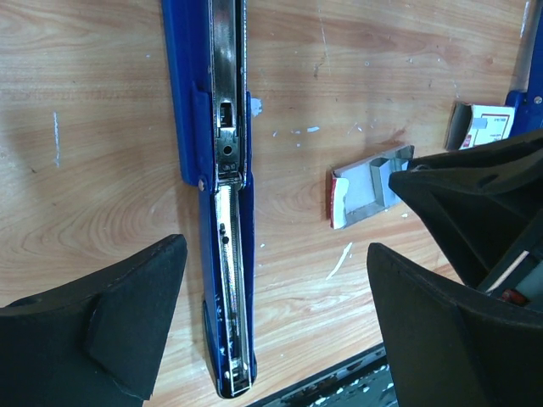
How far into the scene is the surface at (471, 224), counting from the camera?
About 15.7 cm
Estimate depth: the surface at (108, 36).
About 13.6 cm
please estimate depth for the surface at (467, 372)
About 7.1 cm
